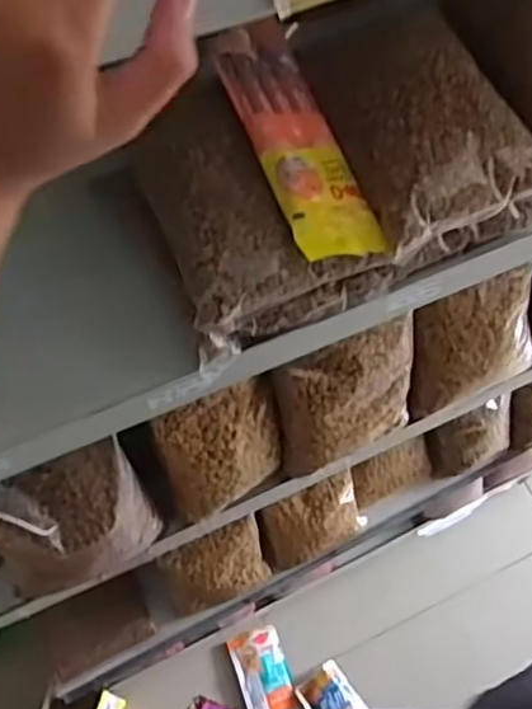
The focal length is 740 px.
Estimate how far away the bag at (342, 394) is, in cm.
78.3
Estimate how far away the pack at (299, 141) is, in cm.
53.6
